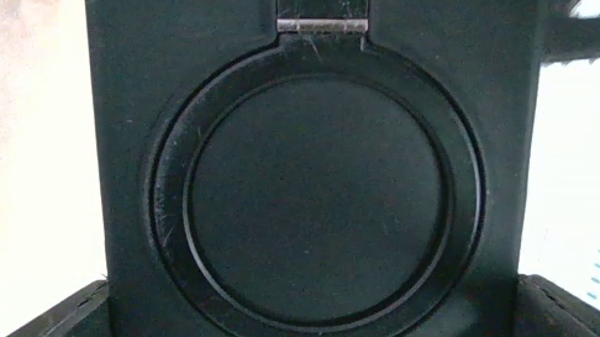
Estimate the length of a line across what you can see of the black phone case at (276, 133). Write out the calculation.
Real span: about 7.3 cm
Endpoints: (98, 133), (530, 133)
Span in pixels = 530 - 98 = 432 px
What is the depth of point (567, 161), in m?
0.351
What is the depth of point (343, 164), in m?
0.080
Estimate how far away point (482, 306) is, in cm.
8.7
